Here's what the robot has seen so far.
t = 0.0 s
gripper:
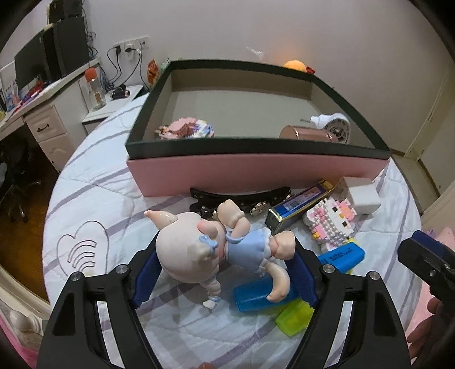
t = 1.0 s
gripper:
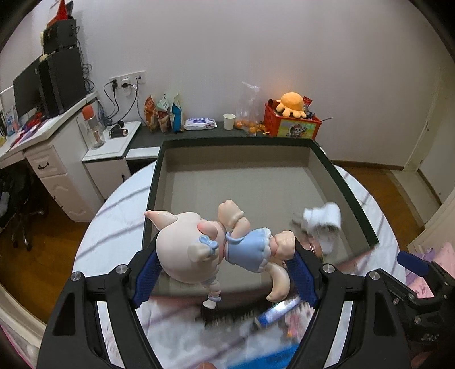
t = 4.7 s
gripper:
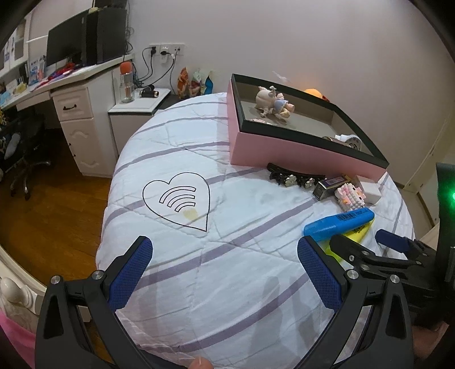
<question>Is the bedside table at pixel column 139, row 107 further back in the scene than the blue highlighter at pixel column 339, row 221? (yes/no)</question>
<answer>Yes.</answer>
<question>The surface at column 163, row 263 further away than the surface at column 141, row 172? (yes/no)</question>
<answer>No.</answer>
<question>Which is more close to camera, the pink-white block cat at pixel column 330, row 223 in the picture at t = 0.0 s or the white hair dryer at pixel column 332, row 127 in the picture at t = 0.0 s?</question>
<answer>The pink-white block cat.</answer>
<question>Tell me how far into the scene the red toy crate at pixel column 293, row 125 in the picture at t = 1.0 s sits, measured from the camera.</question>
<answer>About 93.1 centimetres.</answer>
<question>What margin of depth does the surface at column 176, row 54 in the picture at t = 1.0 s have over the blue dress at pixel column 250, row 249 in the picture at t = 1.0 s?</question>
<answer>About 68.4 centimetres.</answer>
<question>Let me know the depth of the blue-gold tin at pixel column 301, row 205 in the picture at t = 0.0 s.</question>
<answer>About 13.3 centimetres.</answer>
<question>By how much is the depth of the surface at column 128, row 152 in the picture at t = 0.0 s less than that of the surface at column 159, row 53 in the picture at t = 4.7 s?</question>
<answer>75.6 centimetres.</answer>
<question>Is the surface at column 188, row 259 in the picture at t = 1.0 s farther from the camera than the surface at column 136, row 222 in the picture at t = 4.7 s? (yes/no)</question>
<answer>No.</answer>
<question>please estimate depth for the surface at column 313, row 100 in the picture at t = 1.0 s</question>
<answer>About 103.2 centimetres.</answer>
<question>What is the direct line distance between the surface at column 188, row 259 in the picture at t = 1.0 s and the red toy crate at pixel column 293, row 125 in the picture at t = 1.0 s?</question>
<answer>About 103.7 centimetres.</answer>
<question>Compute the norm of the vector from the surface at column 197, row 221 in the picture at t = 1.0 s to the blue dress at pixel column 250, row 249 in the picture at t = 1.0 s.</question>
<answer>About 3.2 centimetres.</answer>
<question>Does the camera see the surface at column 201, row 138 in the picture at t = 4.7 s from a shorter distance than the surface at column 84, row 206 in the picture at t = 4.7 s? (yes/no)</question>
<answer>Yes.</answer>
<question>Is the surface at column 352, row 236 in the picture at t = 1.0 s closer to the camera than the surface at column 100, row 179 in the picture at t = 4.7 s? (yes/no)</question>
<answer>Yes.</answer>
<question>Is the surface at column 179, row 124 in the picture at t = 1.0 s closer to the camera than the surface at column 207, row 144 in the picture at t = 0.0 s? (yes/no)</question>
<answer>No.</answer>
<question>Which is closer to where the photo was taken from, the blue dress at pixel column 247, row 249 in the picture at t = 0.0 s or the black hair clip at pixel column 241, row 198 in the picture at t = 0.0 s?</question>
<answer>The blue dress.</answer>
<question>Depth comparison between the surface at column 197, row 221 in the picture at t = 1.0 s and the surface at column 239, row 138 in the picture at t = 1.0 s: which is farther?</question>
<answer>The surface at column 239, row 138 in the picture at t = 1.0 s.</answer>
